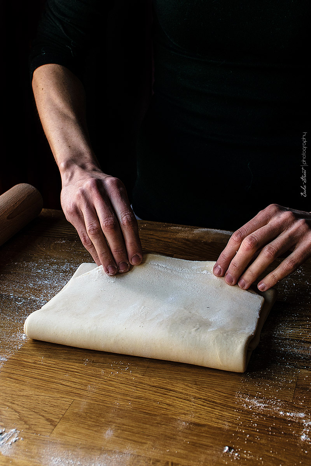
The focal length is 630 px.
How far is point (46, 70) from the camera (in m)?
1.089
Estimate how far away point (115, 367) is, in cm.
79.9
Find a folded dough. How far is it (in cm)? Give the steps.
Position in the image: (156, 313)
Edge pixels: (31, 313), (264, 319)
Size in the image = √((264 − 31)² + (319 − 313)²) = 233 px
Actual size ≈ 31.0 cm
Distance from the camera = focal length × actual size ÷ size in the image = 630 × 31.0 ÷ 233 = 83.8 cm
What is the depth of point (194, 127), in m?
1.121
